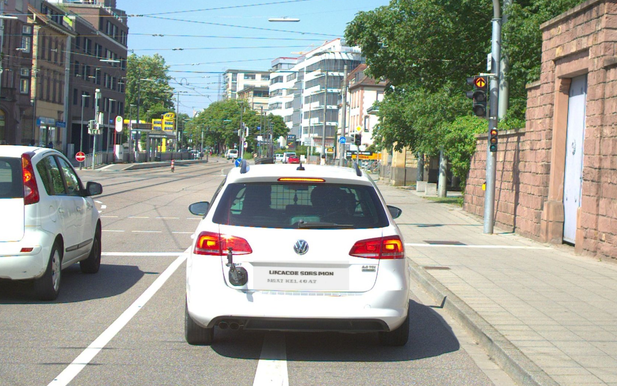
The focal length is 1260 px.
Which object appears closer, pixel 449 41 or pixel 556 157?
pixel 556 157

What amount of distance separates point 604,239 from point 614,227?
0.61 meters

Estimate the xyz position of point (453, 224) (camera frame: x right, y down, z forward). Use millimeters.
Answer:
(3237, 693, 28093)

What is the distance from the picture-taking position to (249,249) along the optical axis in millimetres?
9242

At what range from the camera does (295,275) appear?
29.5 feet

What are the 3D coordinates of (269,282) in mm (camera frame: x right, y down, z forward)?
(-268, 614, 8726)

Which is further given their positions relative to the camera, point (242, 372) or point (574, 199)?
point (574, 199)

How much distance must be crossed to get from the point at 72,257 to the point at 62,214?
0.64 metres

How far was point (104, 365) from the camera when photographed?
30.0 feet

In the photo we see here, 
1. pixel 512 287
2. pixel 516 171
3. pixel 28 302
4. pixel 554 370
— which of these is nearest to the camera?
pixel 554 370

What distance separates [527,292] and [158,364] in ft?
17.6

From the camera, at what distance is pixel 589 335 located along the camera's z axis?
33.2ft

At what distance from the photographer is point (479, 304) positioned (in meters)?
12.1

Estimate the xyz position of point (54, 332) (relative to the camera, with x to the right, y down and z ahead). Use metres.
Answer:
(-2.14, 1.17, 10.62)

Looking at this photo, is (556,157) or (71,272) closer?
(71,272)

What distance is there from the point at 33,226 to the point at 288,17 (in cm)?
5686

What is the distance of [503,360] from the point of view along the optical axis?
30.9 ft

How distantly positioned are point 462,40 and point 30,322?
1010 inches

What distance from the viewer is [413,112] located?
6185 cm

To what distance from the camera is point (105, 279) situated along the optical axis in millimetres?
14575

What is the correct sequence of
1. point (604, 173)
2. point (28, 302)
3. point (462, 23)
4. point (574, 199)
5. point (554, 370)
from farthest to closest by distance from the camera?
point (462, 23)
point (574, 199)
point (604, 173)
point (28, 302)
point (554, 370)

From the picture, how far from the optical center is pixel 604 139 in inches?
733

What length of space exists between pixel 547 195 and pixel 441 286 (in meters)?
9.77
